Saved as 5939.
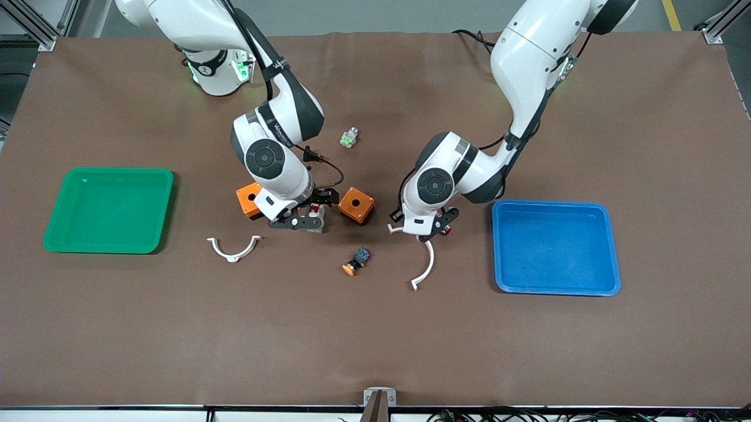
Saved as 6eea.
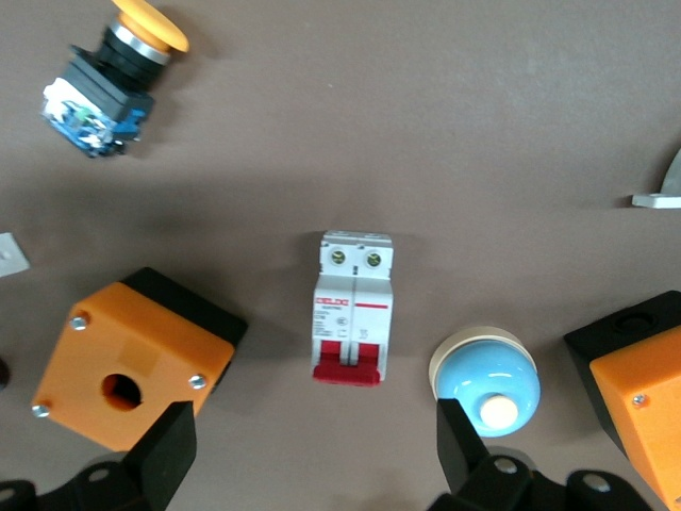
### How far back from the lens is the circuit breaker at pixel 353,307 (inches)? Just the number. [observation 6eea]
7.3

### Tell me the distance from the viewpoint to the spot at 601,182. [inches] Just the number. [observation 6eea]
8.9

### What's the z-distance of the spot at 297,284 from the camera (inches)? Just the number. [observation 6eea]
10.0

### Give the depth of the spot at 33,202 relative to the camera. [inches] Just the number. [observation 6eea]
9.8

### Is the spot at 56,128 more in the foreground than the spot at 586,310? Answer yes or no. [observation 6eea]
yes

